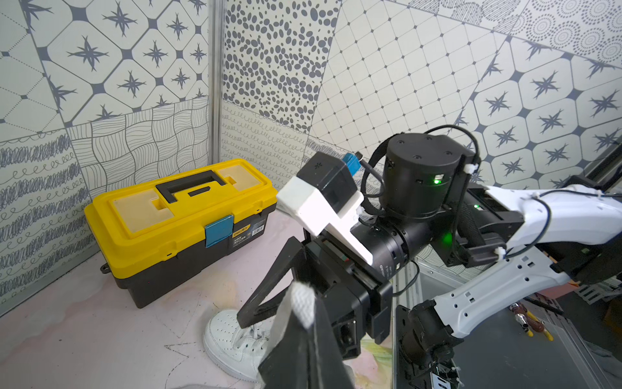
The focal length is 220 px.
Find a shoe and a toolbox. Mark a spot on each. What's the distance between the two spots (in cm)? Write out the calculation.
Shoe: pixel (234, 345), depth ≈ 37.8 cm
Toolbox: pixel (167, 224), depth ≈ 39.5 cm
Offset in the image plane ≈ 23.1 cm
Depth offset = 39.5 - 37.8 = 1.7 cm
Distance = √(offset in the image plane² + depth offset²) = √(23.1² + 1.7²) = 23.2 cm
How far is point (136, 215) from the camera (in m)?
0.393
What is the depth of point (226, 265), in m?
0.560
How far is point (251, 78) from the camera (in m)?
0.670
